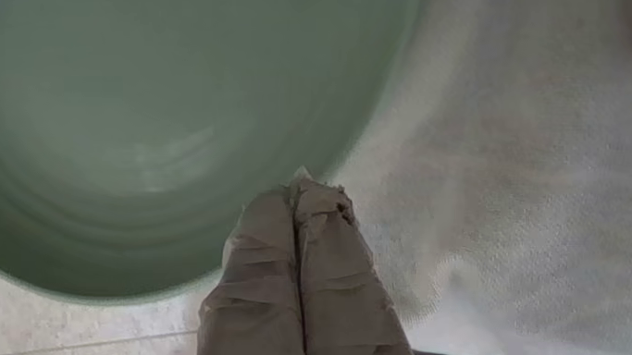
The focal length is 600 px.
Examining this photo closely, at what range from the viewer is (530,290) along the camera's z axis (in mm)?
168

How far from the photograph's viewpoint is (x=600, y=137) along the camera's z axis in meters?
0.146

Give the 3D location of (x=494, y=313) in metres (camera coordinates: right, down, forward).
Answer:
(0.051, 0.040, 0.176)

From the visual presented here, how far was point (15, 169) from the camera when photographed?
0.648 feet

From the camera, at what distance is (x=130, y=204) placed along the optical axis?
0.633 feet

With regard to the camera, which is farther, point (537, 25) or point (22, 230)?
point (22, 230)

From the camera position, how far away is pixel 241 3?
0.571ft

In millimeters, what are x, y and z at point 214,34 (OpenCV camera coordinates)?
(-31, -42, 179)

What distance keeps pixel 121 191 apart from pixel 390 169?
0.288ft

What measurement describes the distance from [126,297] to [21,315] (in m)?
0.818

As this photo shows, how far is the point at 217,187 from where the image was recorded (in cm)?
18.5

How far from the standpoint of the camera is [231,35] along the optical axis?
0.583 feet

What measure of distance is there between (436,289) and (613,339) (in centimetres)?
4.7

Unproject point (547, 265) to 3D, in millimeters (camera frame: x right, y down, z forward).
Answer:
(60, 24, 163)

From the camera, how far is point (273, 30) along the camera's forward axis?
0.567 feet

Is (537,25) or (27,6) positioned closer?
(537,25)

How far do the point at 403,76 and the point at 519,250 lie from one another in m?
0.055

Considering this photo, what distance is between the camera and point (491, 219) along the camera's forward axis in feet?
0.538

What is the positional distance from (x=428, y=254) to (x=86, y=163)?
115 millimetres

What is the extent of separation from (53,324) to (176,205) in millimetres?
773
